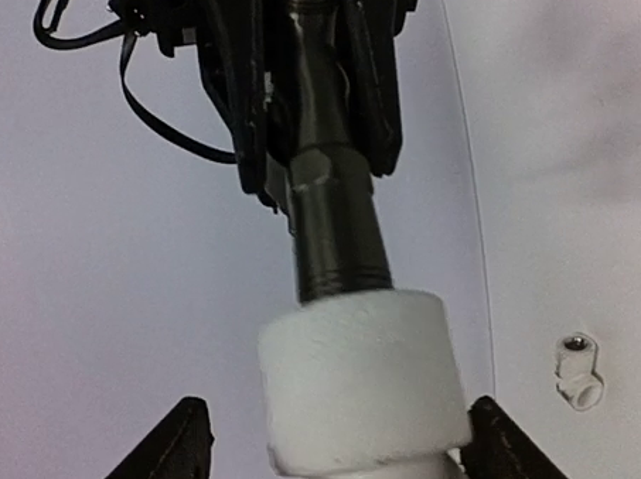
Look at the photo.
Robot gripper question: is the dark faucet seen at (333, 211) within 8 centimeters of the fingertips in a straight line? Reply YES or NO.
YES

To move the dark faucet seen at (333, 211) onto the spot where the white pipe fitting seen at (354, 380) is, which way and how far in camera left/right, up/down and forward/back?
right 0.4 centimeters, down 2.6 centimeters and back 2.4 centimeters

